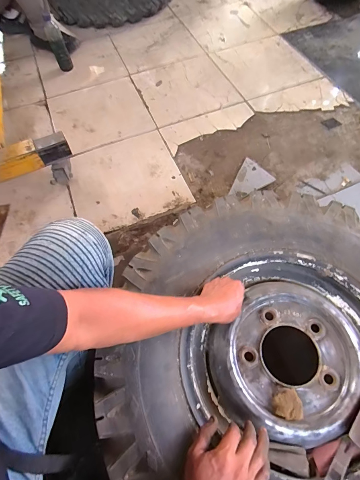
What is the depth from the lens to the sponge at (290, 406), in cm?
51.5
